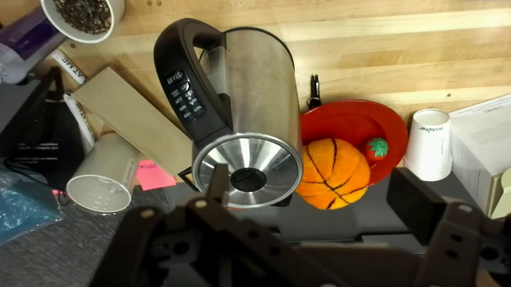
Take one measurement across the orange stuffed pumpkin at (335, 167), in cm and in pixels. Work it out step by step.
Actual size ~ 13.3 cm
Opposite edges: (328, 209), (340, 139)
Apparent size = sqrt((340 - 328)**2 + (209 - 139)**2) = 71 px
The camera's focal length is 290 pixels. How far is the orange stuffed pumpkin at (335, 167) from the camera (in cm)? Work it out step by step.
Distance from the camera = focal length * actual size / apparent size = 290 * 13.3 / 71 = 54.3 cm
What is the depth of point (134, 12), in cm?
41.0
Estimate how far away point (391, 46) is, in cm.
45.7
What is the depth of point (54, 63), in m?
0.46
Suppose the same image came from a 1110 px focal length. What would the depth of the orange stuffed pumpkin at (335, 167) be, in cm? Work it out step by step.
Distance from the camera = focal length * actual size / apparent size = 1110 * 13.3 / 71 = 207.9 cm
